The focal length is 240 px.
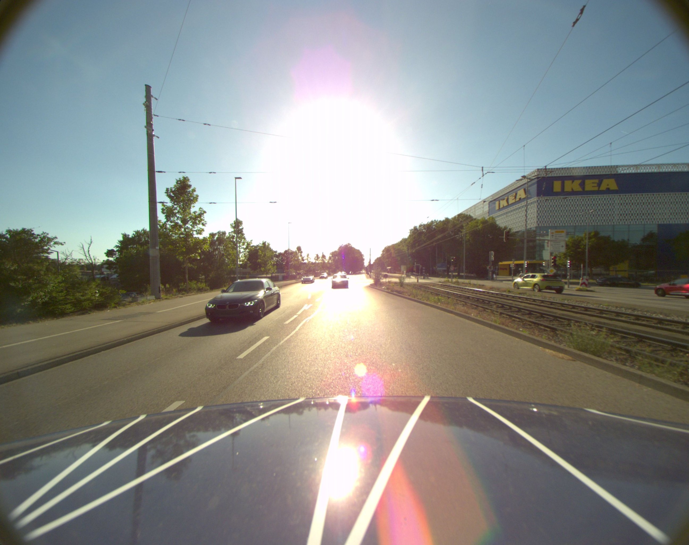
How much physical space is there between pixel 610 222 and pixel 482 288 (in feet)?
266

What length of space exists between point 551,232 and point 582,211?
65.8m

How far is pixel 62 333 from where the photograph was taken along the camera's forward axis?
690 cm

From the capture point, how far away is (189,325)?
849 cm

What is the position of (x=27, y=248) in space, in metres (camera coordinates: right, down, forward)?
(-10.76, -0.91, 8.18)

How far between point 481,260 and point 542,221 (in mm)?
25561

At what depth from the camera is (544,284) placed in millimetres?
17617

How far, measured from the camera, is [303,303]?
13.2m

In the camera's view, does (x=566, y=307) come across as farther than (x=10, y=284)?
Yes

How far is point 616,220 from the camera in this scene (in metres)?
69.6

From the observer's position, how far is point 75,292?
9.66 m

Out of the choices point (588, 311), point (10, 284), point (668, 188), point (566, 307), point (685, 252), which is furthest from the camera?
point (668, 188)

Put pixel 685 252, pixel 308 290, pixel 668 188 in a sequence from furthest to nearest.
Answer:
pixel 668 188
pixel 685 252
pixel 308 290

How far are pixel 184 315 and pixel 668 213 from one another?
115932 mm

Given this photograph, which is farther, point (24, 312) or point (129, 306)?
point (129, 306)

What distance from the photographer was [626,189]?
69.2 metres

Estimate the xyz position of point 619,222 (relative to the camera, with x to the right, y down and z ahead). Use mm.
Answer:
(78714, -15125, 69526)

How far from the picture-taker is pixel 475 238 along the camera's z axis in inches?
2584

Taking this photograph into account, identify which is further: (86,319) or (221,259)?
(221,259)

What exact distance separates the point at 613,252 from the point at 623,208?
31135mm

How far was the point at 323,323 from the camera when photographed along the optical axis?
26.1ft

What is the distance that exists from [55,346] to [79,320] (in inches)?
149

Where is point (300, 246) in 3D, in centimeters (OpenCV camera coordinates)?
(-1222, -758, 6500)
